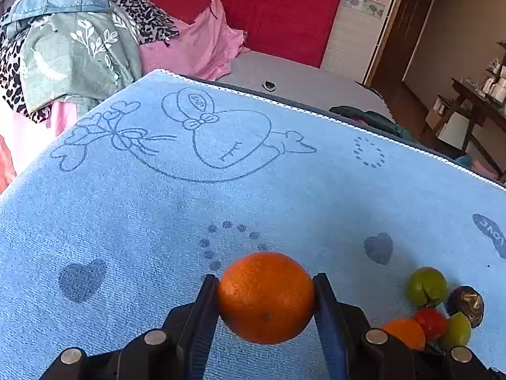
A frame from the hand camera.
Prompt: Which direction in the image, down or up, should the blue towel at pixel (180, 178) be moved toward the dark round fruit at pixel (464, 299)?
Response: down

Prompt: Toward which side of the frame must the large orange at pixel (264, 291) be moved to get to the small green fruit at pixel (427, 287)? Say left or right.
Response: right

Prompt: To drag the small green fruit at pixel (427, 287) across to the blue towel at pixel (180, 178), does it go up or down in the image?
Response: up

Prompt: Which horizontal direction in the frame leads the large orange at pixel (264, 291) to the dark round fruit at pixel (464, 299)?
Response: right

